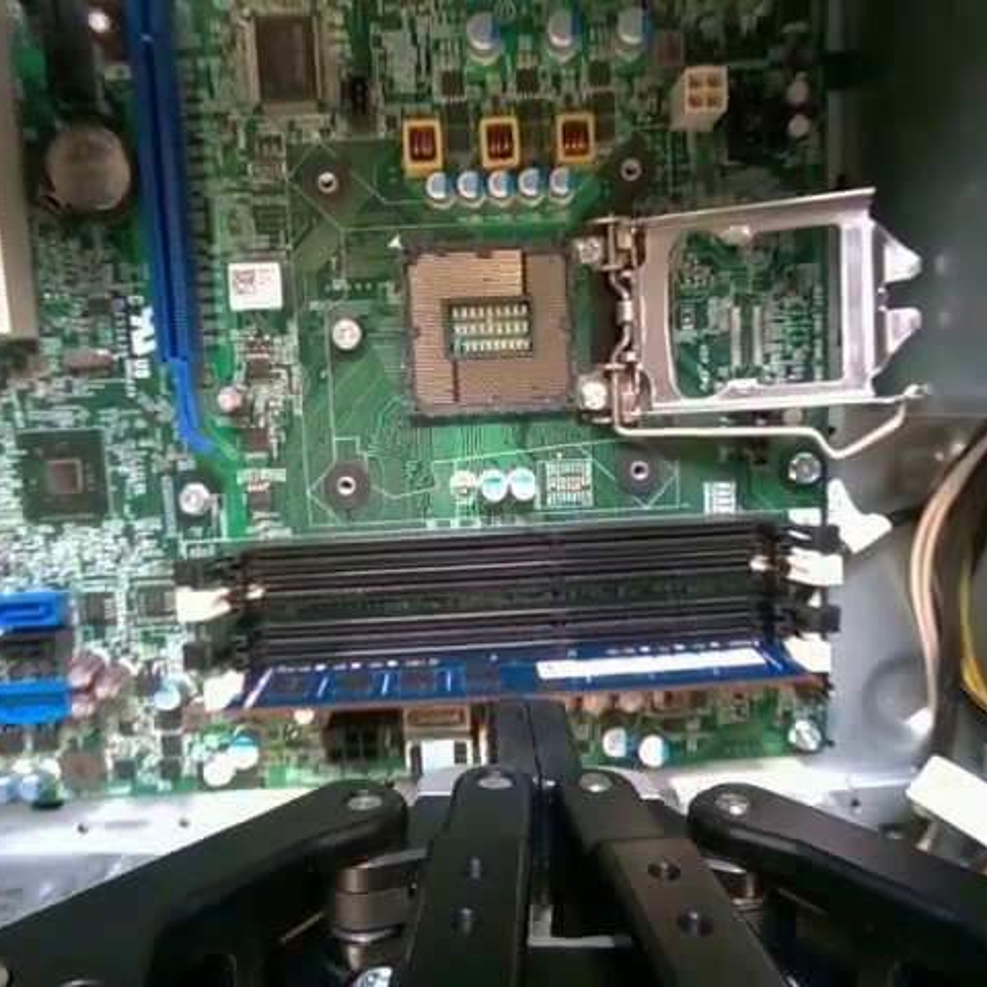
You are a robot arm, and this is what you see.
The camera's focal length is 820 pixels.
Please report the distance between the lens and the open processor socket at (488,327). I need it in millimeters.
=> 204 mm.
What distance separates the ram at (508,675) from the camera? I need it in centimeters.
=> 19.5 cm.
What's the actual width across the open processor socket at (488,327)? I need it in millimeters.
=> 39 mm.
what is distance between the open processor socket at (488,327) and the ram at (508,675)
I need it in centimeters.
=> 8.6 cm.
